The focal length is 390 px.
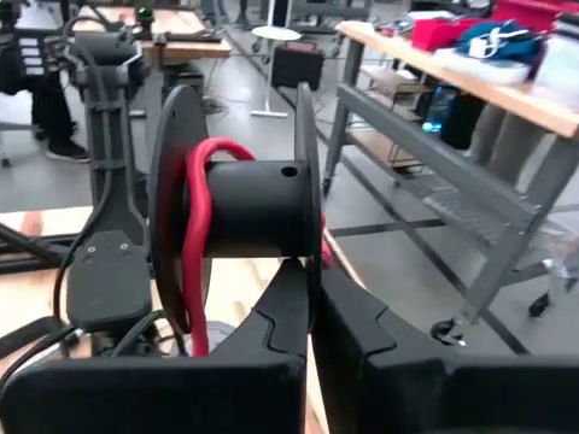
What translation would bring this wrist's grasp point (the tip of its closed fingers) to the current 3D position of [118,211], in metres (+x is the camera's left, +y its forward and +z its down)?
(0.174, 0.270, -0.023)

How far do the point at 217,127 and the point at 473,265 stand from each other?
6.990 ft

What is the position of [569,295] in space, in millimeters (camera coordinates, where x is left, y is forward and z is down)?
(-1406, 2038, 397)

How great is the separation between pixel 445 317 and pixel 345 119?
1.138 metres

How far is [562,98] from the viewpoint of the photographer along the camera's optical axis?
1.138 meters

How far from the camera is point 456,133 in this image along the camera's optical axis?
3.265 metres

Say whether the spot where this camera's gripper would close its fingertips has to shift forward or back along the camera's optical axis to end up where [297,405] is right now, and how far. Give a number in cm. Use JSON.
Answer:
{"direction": "back", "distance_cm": 7.4}

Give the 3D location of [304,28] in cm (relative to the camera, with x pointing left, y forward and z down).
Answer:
(-19.8, 526.8, -255.4)

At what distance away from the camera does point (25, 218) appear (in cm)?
76.7

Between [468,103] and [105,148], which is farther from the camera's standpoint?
[468,103]

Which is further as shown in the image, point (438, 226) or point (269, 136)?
point (269, 136)

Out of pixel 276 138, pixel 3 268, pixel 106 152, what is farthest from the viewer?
pixel 276 138

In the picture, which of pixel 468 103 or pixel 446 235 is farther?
pixel 468 103

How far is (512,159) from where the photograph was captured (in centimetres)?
198.0

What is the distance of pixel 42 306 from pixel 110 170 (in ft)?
1.198

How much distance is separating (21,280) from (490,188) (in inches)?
53.95

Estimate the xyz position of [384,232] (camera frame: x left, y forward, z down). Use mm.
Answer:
(-537, 2269, 85)

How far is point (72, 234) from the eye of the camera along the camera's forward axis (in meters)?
0.723

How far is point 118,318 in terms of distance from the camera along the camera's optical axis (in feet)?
0.931

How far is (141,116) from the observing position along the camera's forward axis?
2.806 metres

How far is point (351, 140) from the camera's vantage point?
2.238m

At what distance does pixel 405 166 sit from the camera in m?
1.990

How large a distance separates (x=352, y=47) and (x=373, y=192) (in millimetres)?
953

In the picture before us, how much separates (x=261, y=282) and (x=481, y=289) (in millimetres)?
1088

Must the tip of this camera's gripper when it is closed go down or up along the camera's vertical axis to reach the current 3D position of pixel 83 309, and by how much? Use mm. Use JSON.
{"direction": "down", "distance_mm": 50}

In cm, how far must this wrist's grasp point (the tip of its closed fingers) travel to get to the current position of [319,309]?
2.4

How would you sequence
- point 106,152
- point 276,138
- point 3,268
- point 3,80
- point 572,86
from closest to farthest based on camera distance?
1. point 106,152
2. point 3,268
3. point 572,86
4. point 3,80
5. point 276,138
